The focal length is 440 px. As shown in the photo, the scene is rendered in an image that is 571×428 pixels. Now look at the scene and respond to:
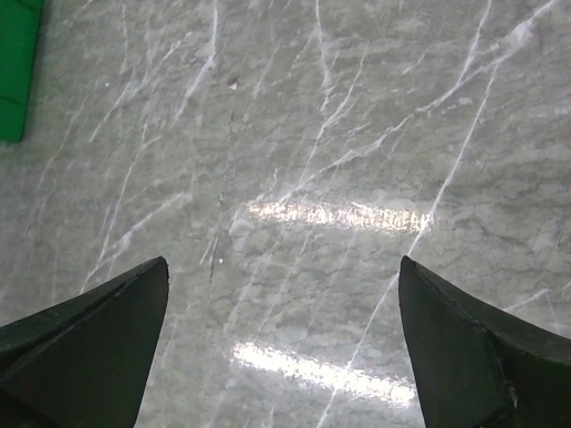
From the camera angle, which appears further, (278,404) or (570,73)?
(278,404)

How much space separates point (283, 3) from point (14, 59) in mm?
361

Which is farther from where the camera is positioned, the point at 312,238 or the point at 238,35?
the point at 238,35

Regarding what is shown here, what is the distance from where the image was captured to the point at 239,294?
36.5 centimetres

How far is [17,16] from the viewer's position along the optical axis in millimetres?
532

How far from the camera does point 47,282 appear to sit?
49.3 centimetres

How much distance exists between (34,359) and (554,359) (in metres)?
0.085

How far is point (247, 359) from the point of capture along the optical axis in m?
0.353

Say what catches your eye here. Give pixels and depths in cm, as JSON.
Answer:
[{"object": "marble table", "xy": [376, 85], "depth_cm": 32.9}]

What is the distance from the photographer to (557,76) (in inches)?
10.62

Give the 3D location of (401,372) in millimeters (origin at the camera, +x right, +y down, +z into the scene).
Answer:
(79, 108, 293)

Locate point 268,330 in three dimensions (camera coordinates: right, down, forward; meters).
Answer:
(-0.014, 0.093, 0.347)

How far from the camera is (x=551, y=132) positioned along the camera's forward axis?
267mm

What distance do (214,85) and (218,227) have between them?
0.440 ft

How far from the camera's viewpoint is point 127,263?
0.435m

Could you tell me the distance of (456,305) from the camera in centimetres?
9.9

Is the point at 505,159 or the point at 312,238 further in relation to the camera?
the point at 312,238

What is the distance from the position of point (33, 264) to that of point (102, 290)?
0.471 m
